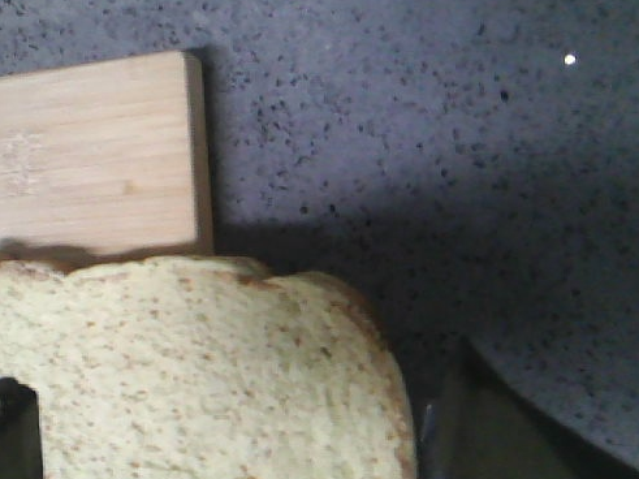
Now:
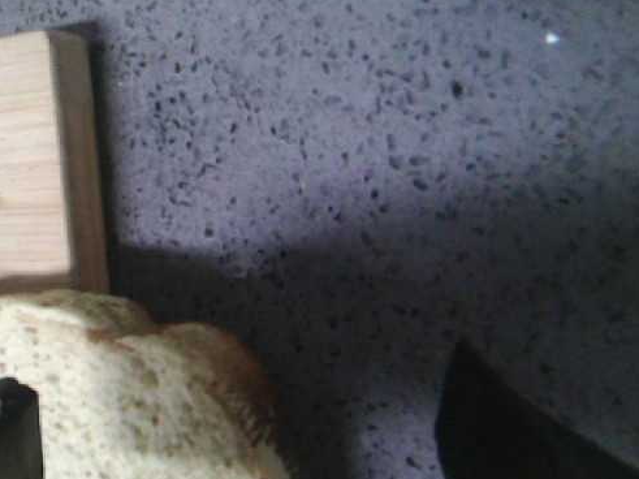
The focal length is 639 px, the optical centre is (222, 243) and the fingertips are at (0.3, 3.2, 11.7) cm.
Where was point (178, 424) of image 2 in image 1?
[318, 342]
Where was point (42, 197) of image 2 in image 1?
[172, 182]
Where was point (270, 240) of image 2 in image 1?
[357, 212]
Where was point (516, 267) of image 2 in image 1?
[552, 220]
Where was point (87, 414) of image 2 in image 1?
[235, 343]
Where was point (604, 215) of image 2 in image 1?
[612, 179]
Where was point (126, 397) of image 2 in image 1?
[272, 325]
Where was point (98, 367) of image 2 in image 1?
[247, 304]
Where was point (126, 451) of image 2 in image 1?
[270, 369]
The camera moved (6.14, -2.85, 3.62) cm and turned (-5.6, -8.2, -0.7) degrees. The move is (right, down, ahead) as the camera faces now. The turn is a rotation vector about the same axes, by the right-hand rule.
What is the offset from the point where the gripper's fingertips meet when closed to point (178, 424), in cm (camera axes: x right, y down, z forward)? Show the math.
In image 1: (318, 342)
Lens distortion: small
Without the rotation = (318, 342) rotated by (5.6, 8.2, 0.7) degrees = (412, 283)
Shift in x = 412 − 178 = 234 px
Pixels from centre = 412 − 222 = 190 px
Depth = (focal length × move right − pixels from centre × move ahead) / shift = (639 × 6.14 − 190 × 3.62) / 234 = (3923.46 − 687.8) / 234 = 3235.66 / 234 = 13.8 cm
Right of the camera = (x − centre x) × depth / focal length = (178 − 222) × 13.8 / 639 = -1.0 cm
Down from the camera = (y − centre y) × depth / focal length = (424 − 243) × 13.8 / 639 = 3.9 cm
Offset = (right, down, depth) − fingertips = (-1.0, 3.9, 13.8) − (0.3, 3.2, 11.7) = (-1.3, 0.7, 2.1) cm
Between the fingers? no
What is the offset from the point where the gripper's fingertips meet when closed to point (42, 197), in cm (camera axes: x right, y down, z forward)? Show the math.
In image 1: (172, 182)
Lens distortion: small
Without the rotation = (172, 182) rotated by (5.6, 8.2, 0.7) degrees = (265, 118)
Shift in x = 265 − 42 = 223 px
Pixels from centre = 265 − 222 = 43 px
Depth = (focal length × move right − pixels from centre × move ahead) / shift = (639 × 6.14 − 43 × 3.62) / 223 = (3923.46 − 155.66) / 223 = 3767.8 / 223 = 16.9 cm
Right of the camera = (x − centre x) × depth / focal length = (42 − 222) × 16.9 / 639 = -4.8 cm
Down from the camera = (y − centre y) × depth / focal length = (197 − 243) × 16.9 / 639 = -1.2 cm
Offset = (right, down, depth) − fingertips = (-4.8, -1.2, 16.9) − (0.3, 3.2, 11.7) = (-5.1, -4.4, 5.2) cm
Between the fingers? no
